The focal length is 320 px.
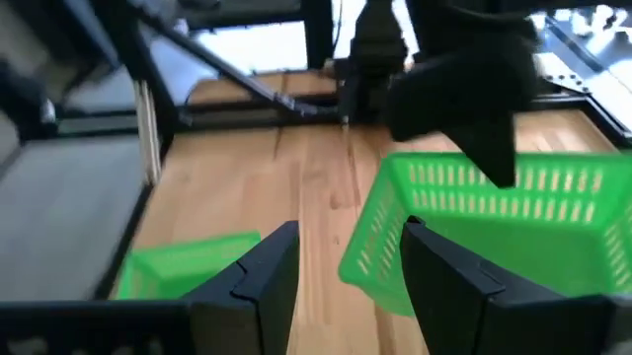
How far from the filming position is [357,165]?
0.510 meters

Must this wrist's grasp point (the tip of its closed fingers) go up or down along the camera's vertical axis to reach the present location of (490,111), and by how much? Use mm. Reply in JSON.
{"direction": "up", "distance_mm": 49}

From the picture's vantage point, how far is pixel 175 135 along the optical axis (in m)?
0.582

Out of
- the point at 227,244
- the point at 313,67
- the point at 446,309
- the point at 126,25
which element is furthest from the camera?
the point at 313,67

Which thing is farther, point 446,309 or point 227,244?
point 227,244

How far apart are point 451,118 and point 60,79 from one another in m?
3.234

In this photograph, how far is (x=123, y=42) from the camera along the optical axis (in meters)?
0.450

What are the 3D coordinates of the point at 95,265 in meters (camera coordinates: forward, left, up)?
(0.419, 0.299, -0.115)

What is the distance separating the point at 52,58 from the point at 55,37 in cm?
20.4

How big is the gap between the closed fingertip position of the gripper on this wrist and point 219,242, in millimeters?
292

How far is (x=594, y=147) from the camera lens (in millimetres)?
507

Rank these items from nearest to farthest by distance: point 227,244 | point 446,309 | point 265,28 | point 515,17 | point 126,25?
point 446,309 → point 515,17 → point 227,244 → point 126,25 → point 265,28

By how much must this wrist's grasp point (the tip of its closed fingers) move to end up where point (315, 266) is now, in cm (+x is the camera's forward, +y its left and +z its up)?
(29.2, 1.8, -9.2)

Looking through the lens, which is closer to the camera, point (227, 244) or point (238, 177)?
point (227, 244)

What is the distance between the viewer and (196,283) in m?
0.392

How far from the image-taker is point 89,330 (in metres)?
0.035

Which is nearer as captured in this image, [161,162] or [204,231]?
[204,231]

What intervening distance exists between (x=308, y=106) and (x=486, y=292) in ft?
1.811

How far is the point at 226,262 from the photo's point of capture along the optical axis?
15.54 inches

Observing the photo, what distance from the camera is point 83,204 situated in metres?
0.490

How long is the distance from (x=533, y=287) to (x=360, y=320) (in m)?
0.324

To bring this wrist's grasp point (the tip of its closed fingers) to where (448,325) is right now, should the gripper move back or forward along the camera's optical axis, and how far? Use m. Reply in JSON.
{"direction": "back", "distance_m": 0.035}

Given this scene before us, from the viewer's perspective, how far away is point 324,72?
0.685m

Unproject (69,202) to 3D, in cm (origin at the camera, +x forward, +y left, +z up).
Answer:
(49.5, 39.4, -3.8)

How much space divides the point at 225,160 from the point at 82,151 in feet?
0.909

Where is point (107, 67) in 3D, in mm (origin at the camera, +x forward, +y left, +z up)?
(2571, 1739, 902)

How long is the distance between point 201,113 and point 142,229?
0.247m
